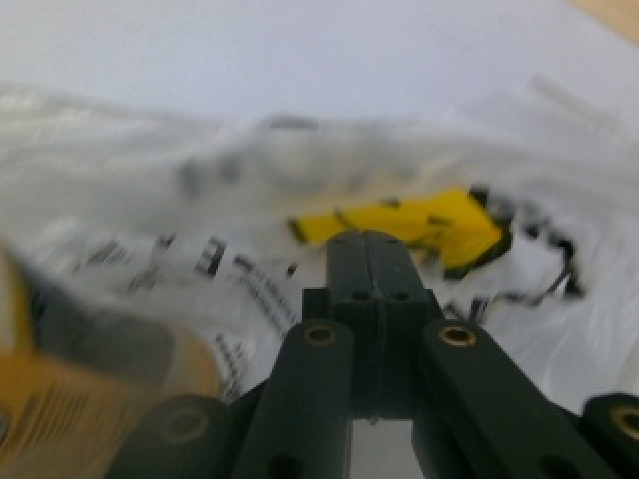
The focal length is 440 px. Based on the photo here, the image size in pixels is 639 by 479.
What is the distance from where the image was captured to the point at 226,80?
22.7 cm

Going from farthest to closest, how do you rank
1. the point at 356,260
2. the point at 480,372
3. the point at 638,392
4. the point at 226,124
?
the point at 226,124
the point at 638,392
the point at 356,260
the point at 480,372

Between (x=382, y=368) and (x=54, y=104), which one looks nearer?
(x=382, y=368)

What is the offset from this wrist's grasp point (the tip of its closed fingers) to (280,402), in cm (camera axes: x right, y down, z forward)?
(-1.5, 1.4, -5.7)

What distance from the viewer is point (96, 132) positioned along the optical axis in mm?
219

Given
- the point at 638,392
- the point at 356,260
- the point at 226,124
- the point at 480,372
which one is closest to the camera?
the point at 480,372

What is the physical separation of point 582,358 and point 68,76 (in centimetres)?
28.5

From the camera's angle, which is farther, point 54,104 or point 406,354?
point 54,104

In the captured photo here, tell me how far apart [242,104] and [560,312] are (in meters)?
0.17

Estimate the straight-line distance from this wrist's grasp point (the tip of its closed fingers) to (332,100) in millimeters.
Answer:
126

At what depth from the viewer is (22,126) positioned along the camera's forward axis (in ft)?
0.75

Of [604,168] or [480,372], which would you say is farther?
[604,168]

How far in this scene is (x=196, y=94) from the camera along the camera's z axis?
225mm

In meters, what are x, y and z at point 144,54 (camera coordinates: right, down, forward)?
(-0.097, -0.103, 0.241)

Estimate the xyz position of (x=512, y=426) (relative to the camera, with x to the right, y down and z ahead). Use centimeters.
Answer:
(2.3, 2.2, 5.0)

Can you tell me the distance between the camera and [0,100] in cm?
23.9

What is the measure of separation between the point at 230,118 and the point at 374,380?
0.563 feet

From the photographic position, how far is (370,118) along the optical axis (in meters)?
0.21

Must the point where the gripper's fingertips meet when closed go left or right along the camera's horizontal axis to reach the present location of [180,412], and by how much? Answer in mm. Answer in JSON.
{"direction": "left", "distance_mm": 28}

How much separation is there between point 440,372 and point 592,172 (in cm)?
16.5

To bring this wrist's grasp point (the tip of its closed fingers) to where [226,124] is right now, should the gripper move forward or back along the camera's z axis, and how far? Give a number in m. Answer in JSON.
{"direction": "forward", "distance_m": 0.102}

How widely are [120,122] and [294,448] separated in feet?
0.70

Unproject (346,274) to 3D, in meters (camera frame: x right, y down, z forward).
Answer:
(0.006, 0.007, 0.090)

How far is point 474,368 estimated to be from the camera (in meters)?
0.06

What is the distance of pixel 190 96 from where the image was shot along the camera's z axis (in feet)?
0.74

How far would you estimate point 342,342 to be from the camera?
0.07m

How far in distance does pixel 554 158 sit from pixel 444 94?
0.191ft
